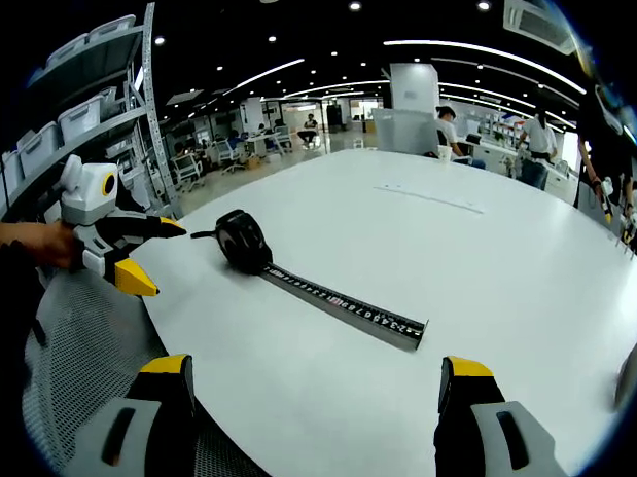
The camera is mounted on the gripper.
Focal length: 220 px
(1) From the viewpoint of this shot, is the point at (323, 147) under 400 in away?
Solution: Yes.
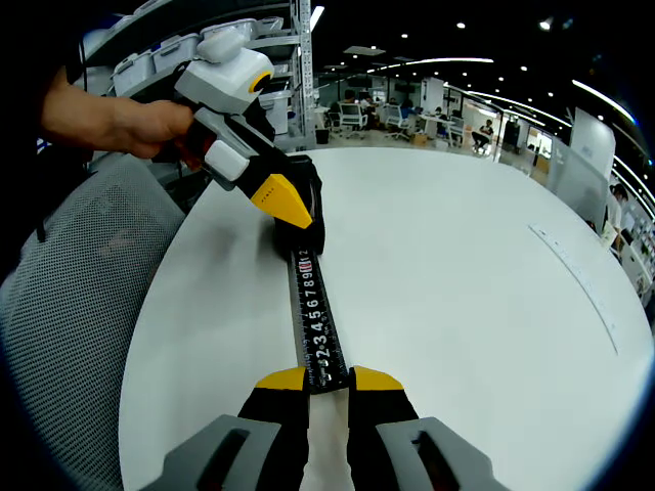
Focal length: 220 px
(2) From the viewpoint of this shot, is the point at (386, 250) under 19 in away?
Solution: Yes.
